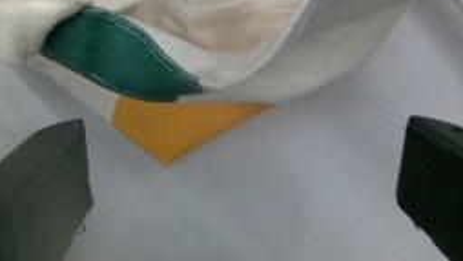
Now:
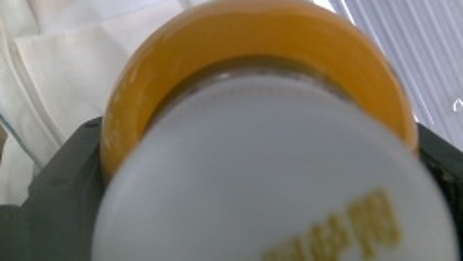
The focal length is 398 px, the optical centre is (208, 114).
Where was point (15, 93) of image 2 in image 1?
out of view
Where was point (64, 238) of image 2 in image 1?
moved
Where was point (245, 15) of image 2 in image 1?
out of view
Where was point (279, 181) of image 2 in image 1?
out of view
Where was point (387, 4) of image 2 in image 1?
out of view
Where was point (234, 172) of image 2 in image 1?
out of view
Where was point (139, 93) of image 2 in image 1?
moved
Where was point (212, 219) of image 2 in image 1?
out of view
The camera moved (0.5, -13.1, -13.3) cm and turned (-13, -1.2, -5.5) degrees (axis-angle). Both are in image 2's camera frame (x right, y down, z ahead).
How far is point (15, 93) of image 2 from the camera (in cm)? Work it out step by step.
In image 1: out of view, so can't triangulate
Depth by eye ≈ 24.9 cm
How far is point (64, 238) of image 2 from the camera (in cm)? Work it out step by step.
In image 1: it moved, so can't triangulate
Depth by eye ≈ 7.2 cm
